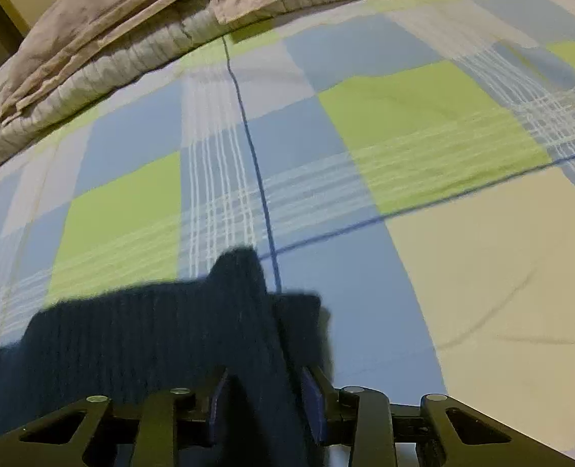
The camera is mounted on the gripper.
* **nearer the camera, the spot at (396, 26) or the spot at (428, 191):** The spot at (428, 191).
* **the spot at (354, 263) camera range:** 0.21 m.
* **the spot at (483, 84) depth (from camera):** 0.29 m.
* **the spot at (436, 55) or the spot at (49, 188) farther away:** The spot at (49, 188).
* **point-to-point distance the spot at (354, 263)–the spot at (79, 250):** 0.25 m.
* **sensor-to-spot at (79, 250) distance:** 0.32 m.
* **straight-line distance the spot at (483, 84) to the spot at (436, 55):** 0.07 m.
